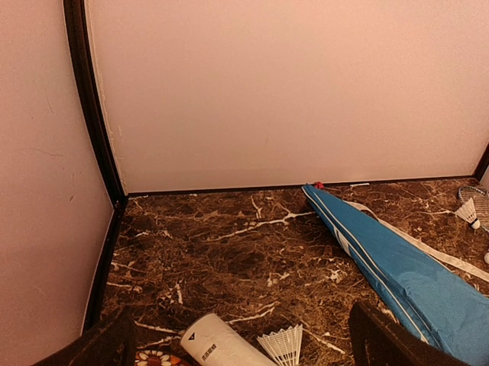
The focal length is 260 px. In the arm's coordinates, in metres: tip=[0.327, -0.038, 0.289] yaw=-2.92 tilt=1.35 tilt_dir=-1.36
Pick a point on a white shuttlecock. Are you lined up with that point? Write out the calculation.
White shuttlecock: pixel (283, 345)
Where the gripper would land if lowered vertically: below the image
Error right in the image ≈ 0.061 m
Error up in the image ≈ 0.065 m
Image right, in the arm's axes = (cos(yaw), sin(yaw)) = (cos(-2.92), sin(-2.92)) = (-0.976, -0.220)
Image up, in the arm's axes = (-sin(yaw), cos(yaw)) = (0.220, -0.976)
Move = error right · image right + error up · image up = 0.061 · (-0.976, -0.220) + 0.065 · (0.220, -0.976) = (-0.045, -0.077) m
Target = tip + move = (0.327, -0.038) + (-0.045, -0.077) = (0.282, -0.115) m
Distance to move = √((-0.045)² + (-0.077)²) = 0.089 m
Lined up (within 0.02 m)? 0.089 ≥ 0.02, so no
